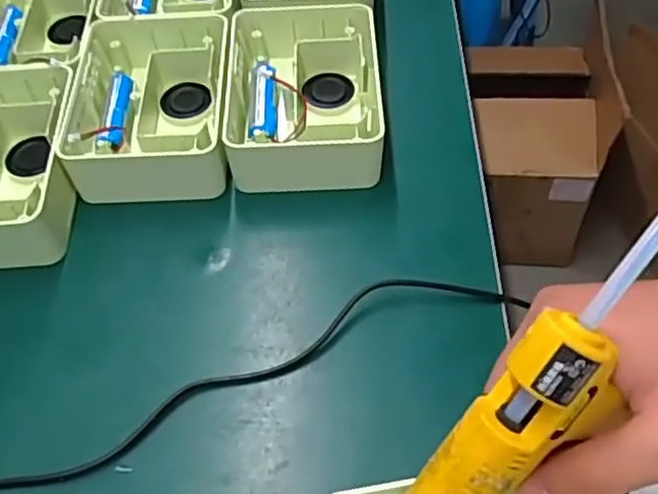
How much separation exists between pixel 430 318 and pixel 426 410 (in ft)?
0.191

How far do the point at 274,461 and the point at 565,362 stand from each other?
0.581 ft

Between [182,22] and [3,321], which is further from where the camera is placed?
[182,22]

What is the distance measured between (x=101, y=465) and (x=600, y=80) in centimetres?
97.4

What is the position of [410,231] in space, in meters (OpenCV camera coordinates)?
(0.053, -0.010, 0.449)

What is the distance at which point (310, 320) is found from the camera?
1.357 feet

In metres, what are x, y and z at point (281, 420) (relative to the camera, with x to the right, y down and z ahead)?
(-0.026, 0.096, 0.380)

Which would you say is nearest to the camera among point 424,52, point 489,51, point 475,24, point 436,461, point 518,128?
point 436,461

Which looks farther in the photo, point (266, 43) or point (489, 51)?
point (489, 51)

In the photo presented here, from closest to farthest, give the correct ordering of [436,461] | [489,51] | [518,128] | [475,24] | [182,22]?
1. [436,461]
2. [182,22]
3. [518,128]
4. [489,51]
5. [475,24]

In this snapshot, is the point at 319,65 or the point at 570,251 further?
the point at 570,251

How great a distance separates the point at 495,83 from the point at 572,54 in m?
0.182

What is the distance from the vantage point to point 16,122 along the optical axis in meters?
0.495

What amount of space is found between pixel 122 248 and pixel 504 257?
95.5 cm

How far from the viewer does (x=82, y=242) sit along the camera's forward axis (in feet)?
1.495

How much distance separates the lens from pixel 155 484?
361mm

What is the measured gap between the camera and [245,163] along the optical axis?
0.447 m

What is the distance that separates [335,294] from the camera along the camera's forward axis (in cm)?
42.3

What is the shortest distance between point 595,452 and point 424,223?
0.202 metres

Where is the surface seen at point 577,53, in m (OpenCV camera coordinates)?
(0.437, -0.340, 1.209)

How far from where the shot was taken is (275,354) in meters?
0.403

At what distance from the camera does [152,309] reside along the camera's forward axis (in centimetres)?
42.5

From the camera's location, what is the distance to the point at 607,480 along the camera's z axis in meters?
0.277
